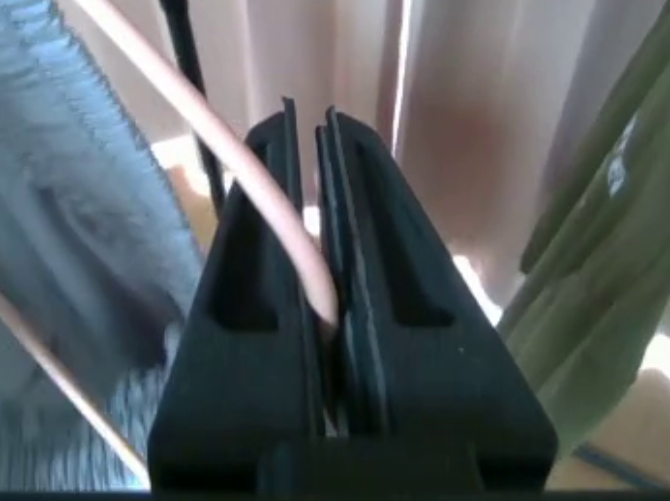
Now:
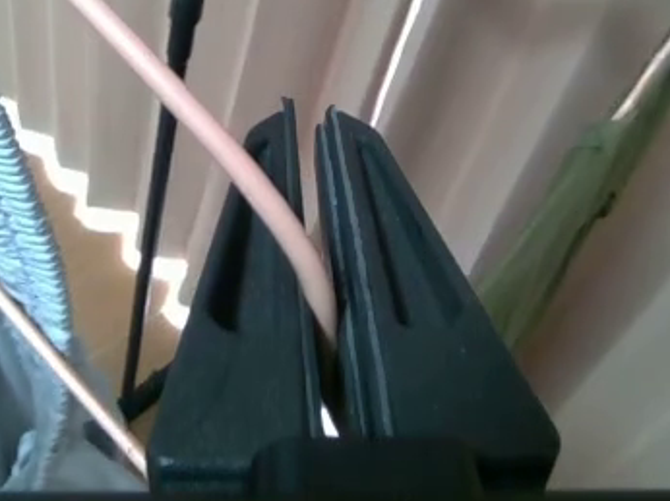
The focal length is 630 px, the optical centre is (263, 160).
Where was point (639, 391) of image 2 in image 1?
out of view
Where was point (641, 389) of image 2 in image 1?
out of view
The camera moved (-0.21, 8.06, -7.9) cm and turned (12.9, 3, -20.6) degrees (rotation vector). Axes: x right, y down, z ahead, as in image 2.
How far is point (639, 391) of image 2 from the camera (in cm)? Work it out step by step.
Same point in image 1: out of view, so can't triangulate
Depth by eye ~ 80.0 cm
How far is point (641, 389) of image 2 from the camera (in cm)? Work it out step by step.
Same point in image 1: out of view, so can't triangulate
Depth by eye ~ 79.8 cm
